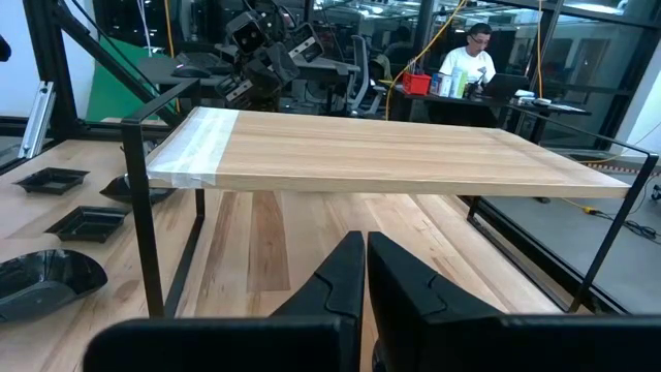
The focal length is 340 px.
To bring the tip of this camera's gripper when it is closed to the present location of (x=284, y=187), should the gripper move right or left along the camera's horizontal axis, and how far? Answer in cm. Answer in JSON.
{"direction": "left", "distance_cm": 4.6}

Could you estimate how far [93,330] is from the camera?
0.271 m

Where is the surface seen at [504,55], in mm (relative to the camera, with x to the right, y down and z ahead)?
(1269, -989, 2488)

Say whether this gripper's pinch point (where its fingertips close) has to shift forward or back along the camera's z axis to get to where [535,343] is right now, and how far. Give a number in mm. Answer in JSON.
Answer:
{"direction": "back", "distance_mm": 74}

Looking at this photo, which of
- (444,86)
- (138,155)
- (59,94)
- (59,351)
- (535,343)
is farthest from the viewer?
(444,86)

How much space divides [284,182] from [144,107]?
113 millimetres

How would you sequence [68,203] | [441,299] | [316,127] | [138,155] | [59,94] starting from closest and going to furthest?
[441,299]
[138,155]
[316,127]
[68,203]
[59,94]

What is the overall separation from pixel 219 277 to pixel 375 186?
201mm

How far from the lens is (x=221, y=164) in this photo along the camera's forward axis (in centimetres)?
23.9

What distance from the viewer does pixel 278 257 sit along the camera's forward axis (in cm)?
38.8

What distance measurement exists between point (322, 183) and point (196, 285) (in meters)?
0.187

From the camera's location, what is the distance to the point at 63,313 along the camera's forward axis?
28.3cm

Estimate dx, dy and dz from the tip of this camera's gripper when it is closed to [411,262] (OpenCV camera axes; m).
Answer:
(0.008, -0.001, -0.030)

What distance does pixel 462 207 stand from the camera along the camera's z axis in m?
0.575

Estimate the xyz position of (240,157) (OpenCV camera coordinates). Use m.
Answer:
(-0.072, -0.023, 0.256)

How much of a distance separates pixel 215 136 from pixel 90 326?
0.613ft

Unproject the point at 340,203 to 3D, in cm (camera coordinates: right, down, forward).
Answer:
(0.9, 2.4, 53.5)

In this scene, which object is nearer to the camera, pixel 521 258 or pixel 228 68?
pixel 521 258

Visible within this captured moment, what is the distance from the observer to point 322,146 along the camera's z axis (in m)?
0.298

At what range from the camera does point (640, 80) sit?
266.4 cm

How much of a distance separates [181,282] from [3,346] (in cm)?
12.8

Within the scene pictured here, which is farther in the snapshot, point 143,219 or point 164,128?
point 164,128

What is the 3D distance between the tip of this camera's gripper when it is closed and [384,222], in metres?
0.390

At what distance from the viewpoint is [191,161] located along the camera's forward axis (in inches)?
9.29

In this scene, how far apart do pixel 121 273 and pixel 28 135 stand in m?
0.444

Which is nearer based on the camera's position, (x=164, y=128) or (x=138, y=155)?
(x=138, y=155)

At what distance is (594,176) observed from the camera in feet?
1.038
